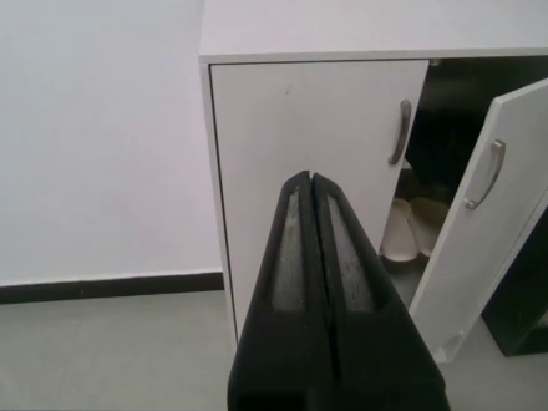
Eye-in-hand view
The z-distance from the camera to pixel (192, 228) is 1032 mm.
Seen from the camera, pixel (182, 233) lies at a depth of 1039 mm.
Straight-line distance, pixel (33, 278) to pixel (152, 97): 657 mm.
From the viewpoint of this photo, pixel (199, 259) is 1116 mm away.
